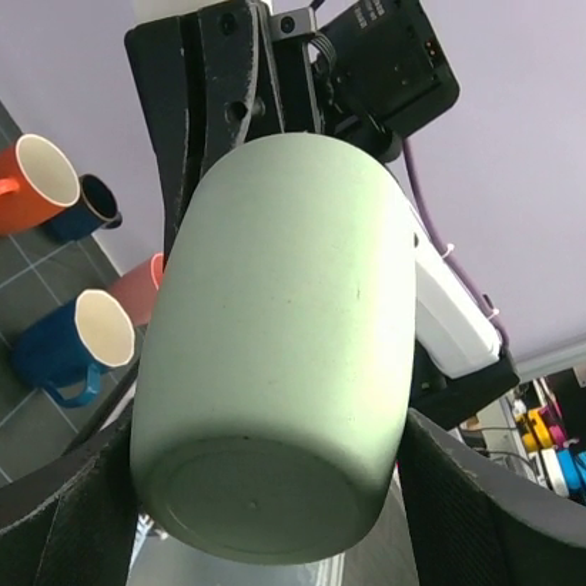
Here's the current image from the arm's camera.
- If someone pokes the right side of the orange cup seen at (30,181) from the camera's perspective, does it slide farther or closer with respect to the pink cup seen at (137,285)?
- farther
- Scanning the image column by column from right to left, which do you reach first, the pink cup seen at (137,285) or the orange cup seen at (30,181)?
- the pink cup
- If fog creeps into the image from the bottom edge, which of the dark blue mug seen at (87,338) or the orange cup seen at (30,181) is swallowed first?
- the dark blue mug
